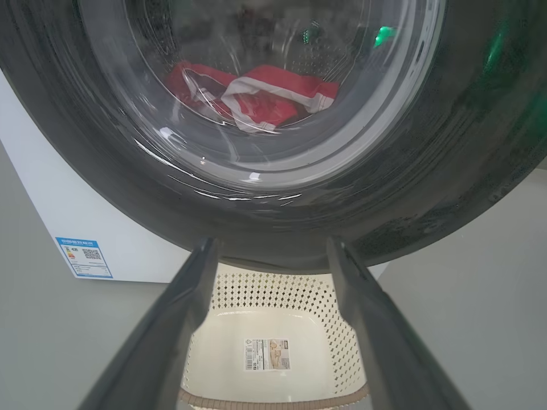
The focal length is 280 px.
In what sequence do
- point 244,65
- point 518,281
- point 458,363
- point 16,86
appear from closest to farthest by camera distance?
1. point 16,86
2. point 244,65
3. point 458,363
4. point 518,281

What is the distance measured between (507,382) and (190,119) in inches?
28.67

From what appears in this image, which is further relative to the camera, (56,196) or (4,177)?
(4,177)

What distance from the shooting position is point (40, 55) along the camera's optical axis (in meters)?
0.252

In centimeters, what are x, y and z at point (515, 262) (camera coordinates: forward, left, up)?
(74.9, -66.3, -15.7)

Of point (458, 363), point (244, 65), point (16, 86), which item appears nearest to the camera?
point (16, 86)

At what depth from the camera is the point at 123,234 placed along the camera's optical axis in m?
0.464

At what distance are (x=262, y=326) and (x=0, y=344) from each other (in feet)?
1.487

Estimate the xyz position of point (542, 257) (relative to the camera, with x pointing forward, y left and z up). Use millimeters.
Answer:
(777, -770, -150)

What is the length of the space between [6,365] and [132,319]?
0.653 feet

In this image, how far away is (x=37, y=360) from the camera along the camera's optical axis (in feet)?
1.473

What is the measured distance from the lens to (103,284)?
0.567 m

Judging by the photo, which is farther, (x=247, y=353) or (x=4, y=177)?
(x=4, y=177)

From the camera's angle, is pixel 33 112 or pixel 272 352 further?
pixel 272 352

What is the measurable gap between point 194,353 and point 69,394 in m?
0.194

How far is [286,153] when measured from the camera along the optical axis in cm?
38.3

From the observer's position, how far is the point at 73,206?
0.419m

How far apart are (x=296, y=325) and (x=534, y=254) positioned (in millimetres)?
752

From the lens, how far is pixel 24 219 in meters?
0.650

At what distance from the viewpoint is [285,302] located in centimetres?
55.6

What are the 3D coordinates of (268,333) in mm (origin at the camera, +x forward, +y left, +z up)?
(524, 9, -239)

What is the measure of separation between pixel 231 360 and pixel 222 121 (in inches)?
15.66

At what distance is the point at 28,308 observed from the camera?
0.508 meters
